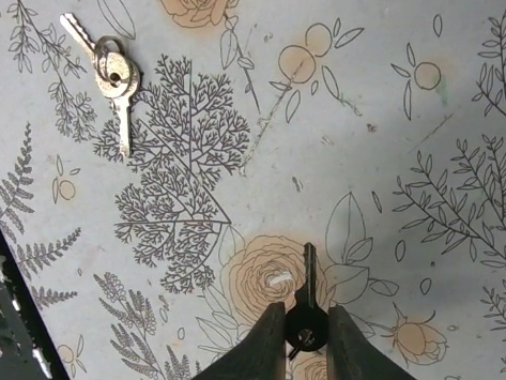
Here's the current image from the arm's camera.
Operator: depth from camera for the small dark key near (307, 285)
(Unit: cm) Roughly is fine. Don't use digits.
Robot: seventeen centimetres
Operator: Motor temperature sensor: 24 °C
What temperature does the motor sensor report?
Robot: The motor sensor reports 24 °C.
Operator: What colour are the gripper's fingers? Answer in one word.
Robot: Black
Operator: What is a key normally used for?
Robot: Opening locks
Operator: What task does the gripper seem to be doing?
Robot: It seems to be picking up or moving a key.
